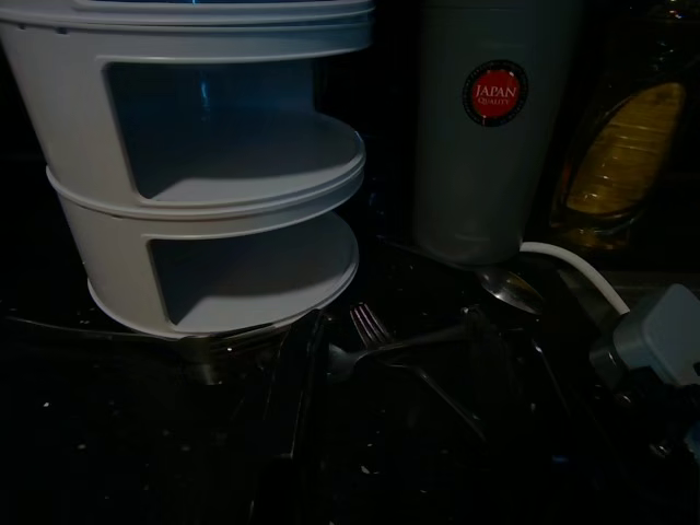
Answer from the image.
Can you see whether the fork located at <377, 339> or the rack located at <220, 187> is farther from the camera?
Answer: the fork
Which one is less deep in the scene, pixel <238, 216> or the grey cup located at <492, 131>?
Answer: pixel <238, 216>
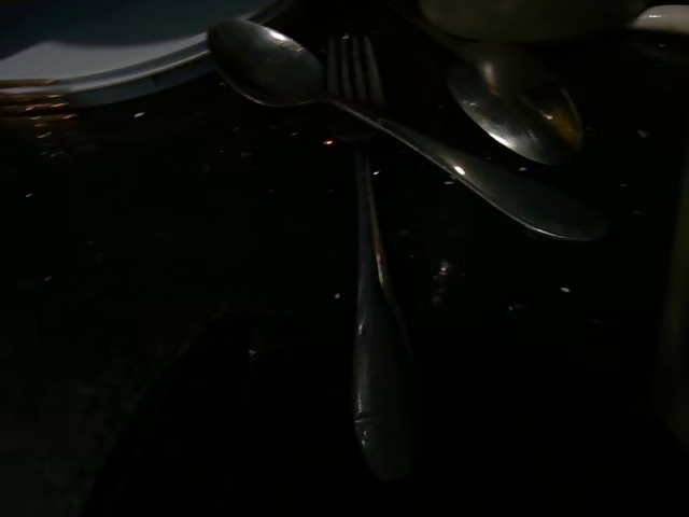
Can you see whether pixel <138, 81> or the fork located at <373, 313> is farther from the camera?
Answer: pixel <138, 81>
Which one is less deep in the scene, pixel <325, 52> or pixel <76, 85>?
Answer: pixel <325, 52>
